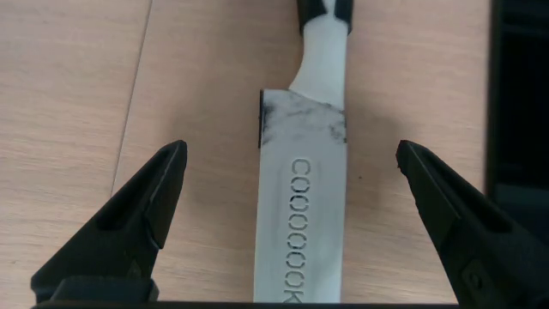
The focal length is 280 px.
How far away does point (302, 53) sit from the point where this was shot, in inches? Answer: 7.1 inches
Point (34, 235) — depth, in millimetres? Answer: 162 millimetres
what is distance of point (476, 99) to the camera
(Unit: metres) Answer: 0.175 metres
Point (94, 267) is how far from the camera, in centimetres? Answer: 6.3 centimetres
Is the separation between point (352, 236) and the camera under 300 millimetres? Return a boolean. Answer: True
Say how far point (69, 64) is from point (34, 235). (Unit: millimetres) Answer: 107 millimetres
